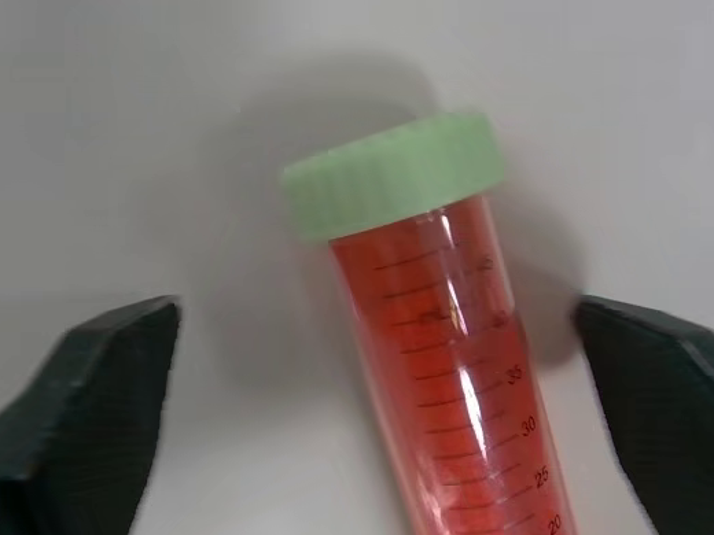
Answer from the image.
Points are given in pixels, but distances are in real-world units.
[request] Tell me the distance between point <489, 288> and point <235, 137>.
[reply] Roughly 5.5 centimetres.
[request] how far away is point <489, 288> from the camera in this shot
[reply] Roughly 8.7 centimetres.
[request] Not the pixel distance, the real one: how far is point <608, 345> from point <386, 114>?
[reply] roughly 5.6 centimetres
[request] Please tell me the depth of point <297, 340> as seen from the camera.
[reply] 11.3 centimetres.
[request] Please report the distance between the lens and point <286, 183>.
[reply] The depth is 9.0 centimetres.
